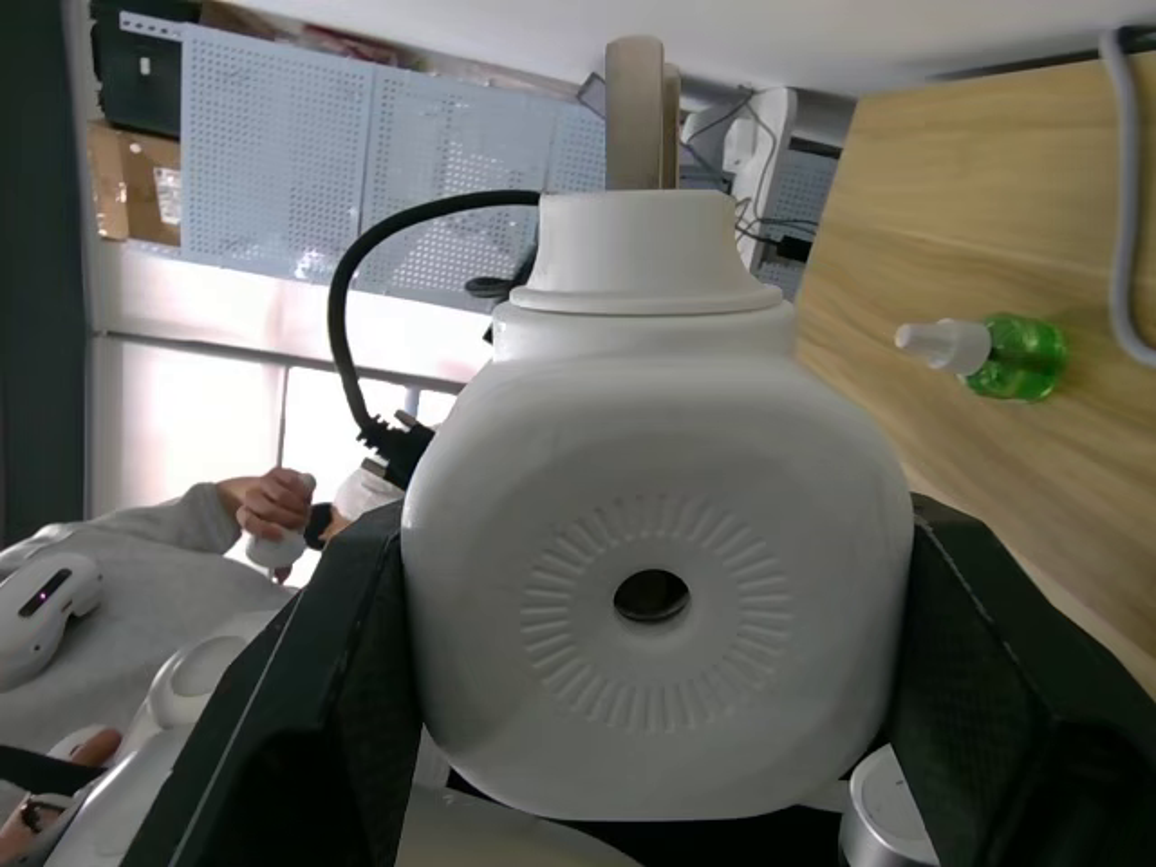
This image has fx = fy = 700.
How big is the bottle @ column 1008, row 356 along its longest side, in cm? 9.5
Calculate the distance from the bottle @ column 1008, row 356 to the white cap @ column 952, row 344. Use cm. 3.3
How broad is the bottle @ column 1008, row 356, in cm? 4.2
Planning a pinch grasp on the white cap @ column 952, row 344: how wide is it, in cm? 2.6
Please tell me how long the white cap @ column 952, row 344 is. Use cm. 5.0
